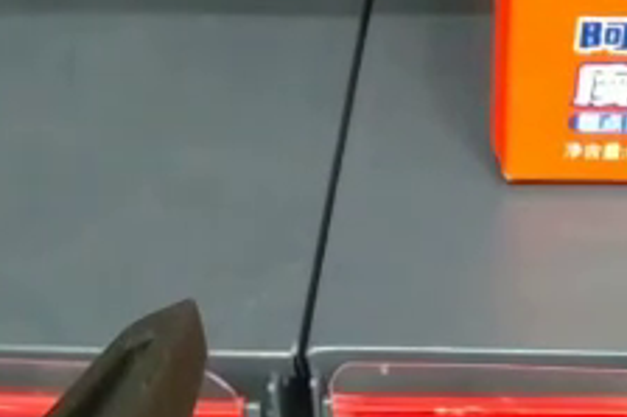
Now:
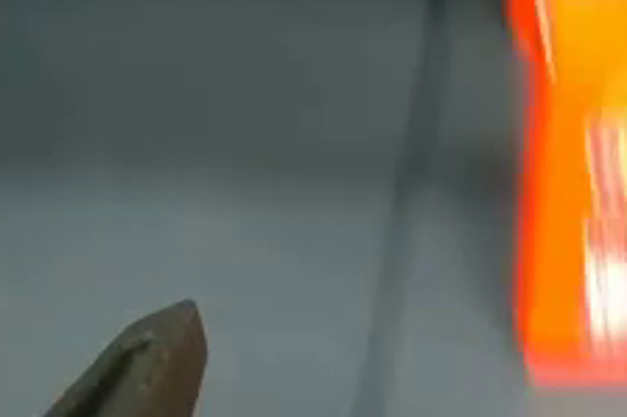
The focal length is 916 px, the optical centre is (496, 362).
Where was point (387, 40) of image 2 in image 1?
out of view
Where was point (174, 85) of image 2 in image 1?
out of view
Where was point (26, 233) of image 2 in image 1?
out of view
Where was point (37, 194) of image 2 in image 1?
out of view
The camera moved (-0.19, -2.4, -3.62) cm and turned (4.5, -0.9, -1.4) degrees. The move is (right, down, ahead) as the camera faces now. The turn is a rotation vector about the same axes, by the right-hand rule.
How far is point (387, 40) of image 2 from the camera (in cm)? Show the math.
Match in image 1: out of view, so can't triangulate
Estimated depth: about 39.3 cm
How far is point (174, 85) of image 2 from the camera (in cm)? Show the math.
Match in image 1: out of view, so can't triangulate
Estimated depth: about 36.9 cm
